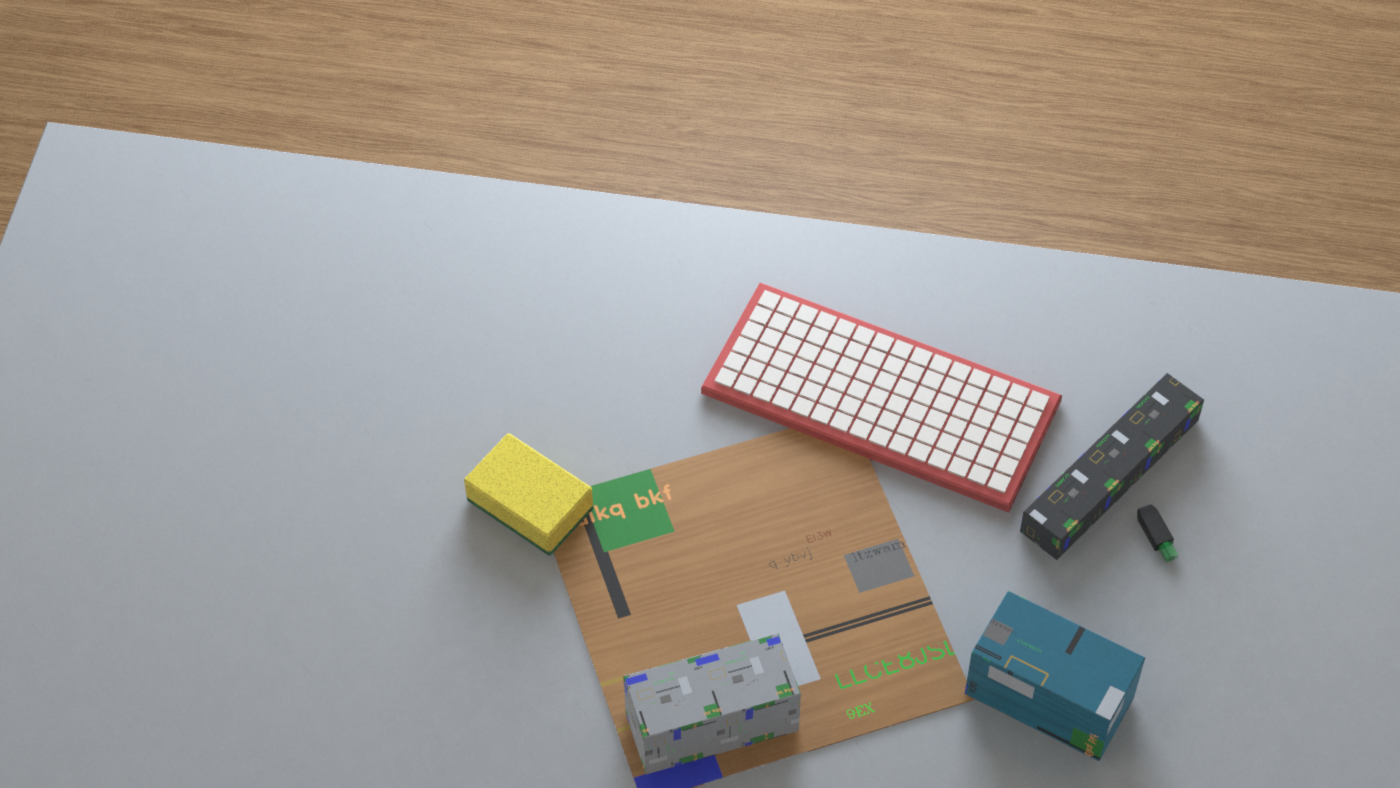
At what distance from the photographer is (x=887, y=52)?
3755 mm

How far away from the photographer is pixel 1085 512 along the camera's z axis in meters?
2.29

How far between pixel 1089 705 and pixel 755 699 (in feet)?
0.89

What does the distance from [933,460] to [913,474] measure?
0.02 m

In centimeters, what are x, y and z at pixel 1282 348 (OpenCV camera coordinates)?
(53.7, -4.2, 243.1)

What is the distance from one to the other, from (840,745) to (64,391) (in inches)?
30.96

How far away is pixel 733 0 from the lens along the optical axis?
3.81 meters

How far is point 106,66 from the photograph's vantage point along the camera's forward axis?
12.305 ft

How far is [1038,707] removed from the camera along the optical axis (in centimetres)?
218.4

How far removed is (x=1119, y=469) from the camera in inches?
91.27

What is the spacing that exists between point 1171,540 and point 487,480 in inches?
23.67

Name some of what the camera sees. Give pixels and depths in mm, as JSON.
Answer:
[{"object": "keyboard", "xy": [883, 396], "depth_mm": 2385}, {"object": "box", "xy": [1053, 675], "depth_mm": 2160}]

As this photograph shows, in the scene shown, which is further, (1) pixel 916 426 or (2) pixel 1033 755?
(1) pixel 916 426

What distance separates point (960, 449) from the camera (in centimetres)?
235.3

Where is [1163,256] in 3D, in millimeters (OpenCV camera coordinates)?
(624, -185, 3554)

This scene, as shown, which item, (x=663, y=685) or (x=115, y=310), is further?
(x=115, y=310)

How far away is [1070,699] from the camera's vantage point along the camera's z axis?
7.046 feet

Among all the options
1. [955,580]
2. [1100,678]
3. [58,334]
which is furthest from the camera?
[58,334]
